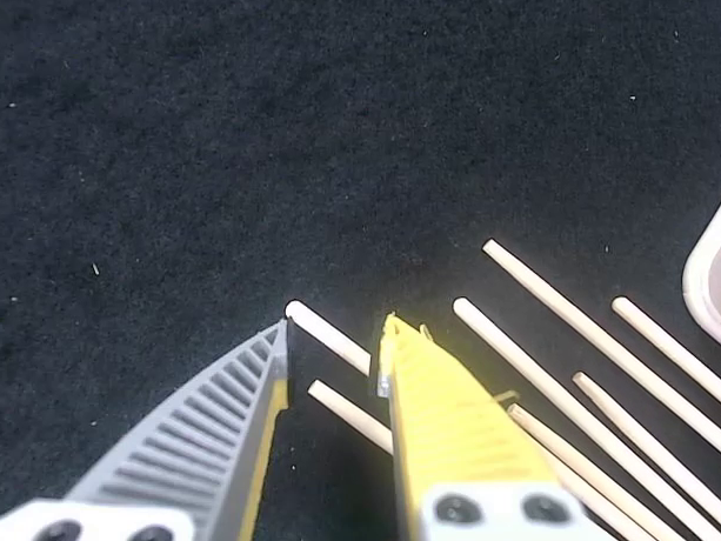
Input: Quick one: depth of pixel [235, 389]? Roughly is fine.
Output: Close to 105mm.
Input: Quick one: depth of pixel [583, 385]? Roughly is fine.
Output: Close to 174mm.
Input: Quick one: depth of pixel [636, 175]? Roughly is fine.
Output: Close to 192mm.
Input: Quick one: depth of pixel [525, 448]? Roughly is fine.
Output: Close to 91mm.
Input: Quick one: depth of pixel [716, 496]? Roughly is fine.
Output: Close to 173mm.
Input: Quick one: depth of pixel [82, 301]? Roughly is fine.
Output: Close to 154mm.
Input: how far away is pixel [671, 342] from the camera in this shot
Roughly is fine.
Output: Looks like 179mm.
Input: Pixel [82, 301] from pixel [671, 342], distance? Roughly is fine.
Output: It's about 185mm.
